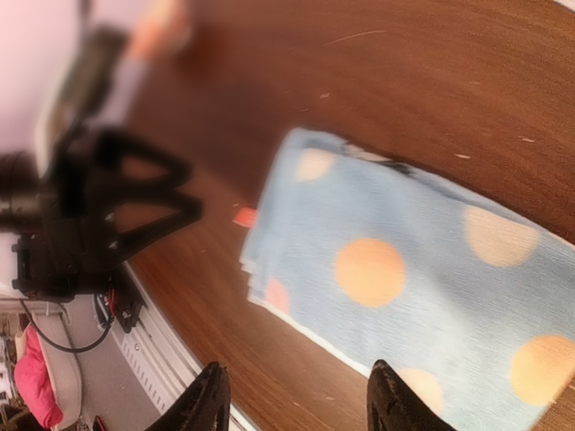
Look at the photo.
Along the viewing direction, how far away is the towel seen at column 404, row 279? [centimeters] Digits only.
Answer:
17.2
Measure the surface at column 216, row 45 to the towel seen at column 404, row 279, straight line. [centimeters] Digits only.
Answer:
34.1
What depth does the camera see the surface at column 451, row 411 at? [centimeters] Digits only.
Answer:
14.8
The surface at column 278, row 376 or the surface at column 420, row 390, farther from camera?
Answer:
surface at column 278, row 376
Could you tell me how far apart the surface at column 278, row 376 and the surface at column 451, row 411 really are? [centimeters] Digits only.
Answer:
14.3
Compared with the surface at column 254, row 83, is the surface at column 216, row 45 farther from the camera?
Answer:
yes
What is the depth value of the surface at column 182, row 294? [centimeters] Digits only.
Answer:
31.1
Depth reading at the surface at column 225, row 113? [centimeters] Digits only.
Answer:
30.4
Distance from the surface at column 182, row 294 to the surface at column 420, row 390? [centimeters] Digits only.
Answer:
25.2
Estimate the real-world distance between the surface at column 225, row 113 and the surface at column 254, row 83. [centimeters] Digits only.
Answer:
4.4
